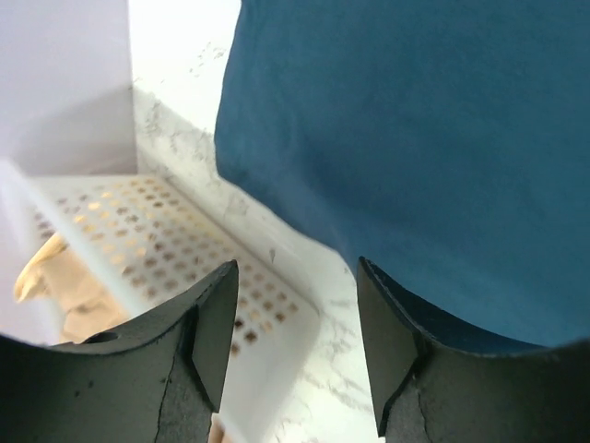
Prompt: In this image, is the spot at [308, 387] over 15 cm away from the camera? Reply YES or NO.
Response: YES

Prompt: Depth reading at the spot at [437, 163]? I need it in cm.
Response: 15.8

Prompt: How far does the camera sit from the spot at [253, 140]? I need it in cm.
Response: 22.2

Prompt: Determine whether the spot at [431, 92] is positioned at a distance of less than 25 cm from the camera. Reply YES or NO.
Response: YES

